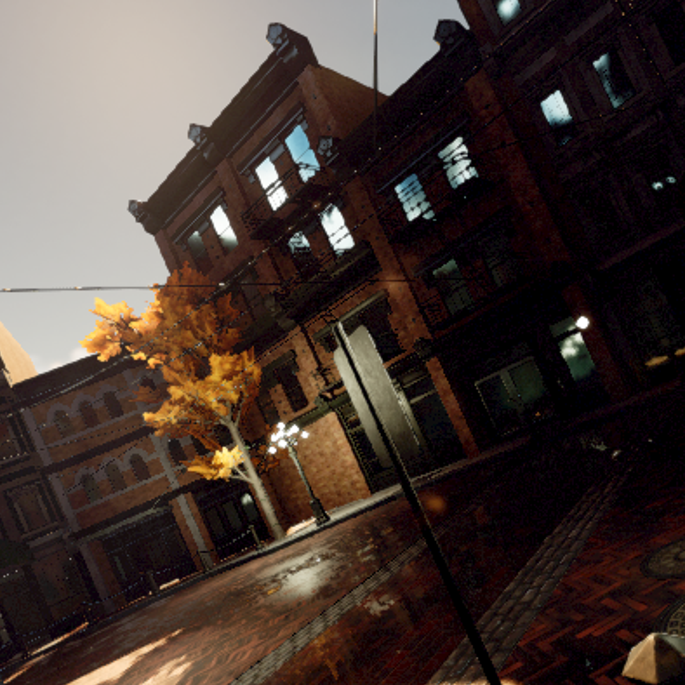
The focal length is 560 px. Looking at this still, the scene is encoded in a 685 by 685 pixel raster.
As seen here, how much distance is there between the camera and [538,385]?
17.0 meters

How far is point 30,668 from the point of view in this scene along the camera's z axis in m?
16.7

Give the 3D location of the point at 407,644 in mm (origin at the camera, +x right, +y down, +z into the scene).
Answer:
(590, 2731, 4694)

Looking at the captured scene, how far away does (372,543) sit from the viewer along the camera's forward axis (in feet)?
35.4

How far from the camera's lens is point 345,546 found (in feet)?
39.6

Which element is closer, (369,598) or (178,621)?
(369,598)

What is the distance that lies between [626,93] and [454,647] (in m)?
15.1

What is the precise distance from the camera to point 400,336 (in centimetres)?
1905

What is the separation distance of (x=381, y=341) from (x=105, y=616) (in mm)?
15134

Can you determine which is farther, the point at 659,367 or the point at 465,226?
the point at 465,226

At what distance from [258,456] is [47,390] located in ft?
28.4

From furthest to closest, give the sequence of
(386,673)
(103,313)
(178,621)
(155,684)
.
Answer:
(103,313) > (178,621) > (155,684) > (386,673)

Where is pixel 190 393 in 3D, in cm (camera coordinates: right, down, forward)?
(-493, 184, 1933)

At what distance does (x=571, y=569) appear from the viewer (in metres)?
4.63

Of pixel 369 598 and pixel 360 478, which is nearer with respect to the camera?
pixel 369 598

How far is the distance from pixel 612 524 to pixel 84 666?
12.2m

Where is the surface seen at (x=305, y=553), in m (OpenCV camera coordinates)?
(-0.92, 5.51, 14.07)

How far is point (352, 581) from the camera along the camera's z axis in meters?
8.23

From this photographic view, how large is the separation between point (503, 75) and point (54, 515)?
22.6m

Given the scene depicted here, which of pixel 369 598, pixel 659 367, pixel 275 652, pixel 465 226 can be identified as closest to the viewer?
pixel 275 652

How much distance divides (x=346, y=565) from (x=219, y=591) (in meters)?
6.19

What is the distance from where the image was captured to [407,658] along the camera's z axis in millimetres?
4388

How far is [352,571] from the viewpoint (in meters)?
9.01
